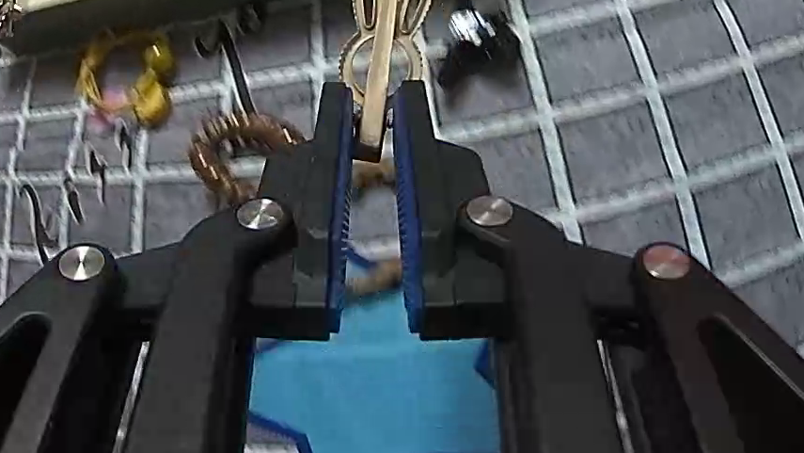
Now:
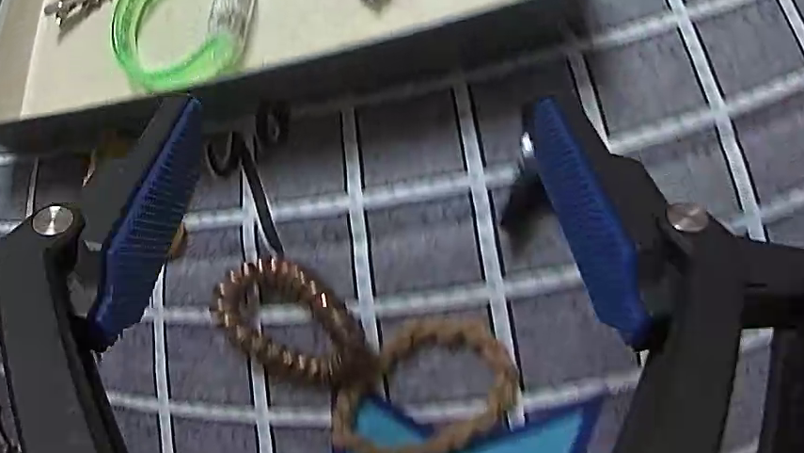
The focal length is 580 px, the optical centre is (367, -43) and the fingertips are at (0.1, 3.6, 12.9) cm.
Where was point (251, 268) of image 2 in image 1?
[227, 123]
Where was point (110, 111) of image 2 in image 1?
[109, 0]
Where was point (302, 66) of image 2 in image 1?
out of view
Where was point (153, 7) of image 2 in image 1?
out of view
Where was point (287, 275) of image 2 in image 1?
[258, 126]
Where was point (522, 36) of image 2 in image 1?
out of view
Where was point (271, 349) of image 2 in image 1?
[240, 194]
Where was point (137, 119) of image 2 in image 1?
[132, 13]
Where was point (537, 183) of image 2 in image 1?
[470, 47]
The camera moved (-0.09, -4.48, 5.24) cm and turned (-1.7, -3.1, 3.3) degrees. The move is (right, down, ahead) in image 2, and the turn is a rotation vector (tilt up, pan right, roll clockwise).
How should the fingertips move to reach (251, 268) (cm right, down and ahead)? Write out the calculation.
Same point in image 1: (227, 123)
Lens distortion: too large to triangulate
Depth by eye ≈ 17.8 cm
Right of the camera ≈ -4.0 cm
Down from the camera ≈ 10.8 cm
Offset = (right, down, depth) − fingertips = (-4.0, 10.8, 17.8) − (0.1, 3.6, 12.9) = (-4.1, 7.2, 4.9) cm
Would the fingertips close on that exact spot? no
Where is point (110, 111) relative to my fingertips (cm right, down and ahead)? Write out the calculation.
Same point in image 1: (109, 0)
Lens distortion: too large to triangulate
Depth by eye ≈ 21.1 cm
Right of the camera ≈ -10.3 cm
Down from the camera ≈ 6.2 cm
Offset = (right, down, depth) − fingertips = (-10.3, 6.2, 21.1) − (0.1, 3.6, 12.9) = (-10.4, 2.6, 8.2) cm
Would the fingertips close on that exact spot? no
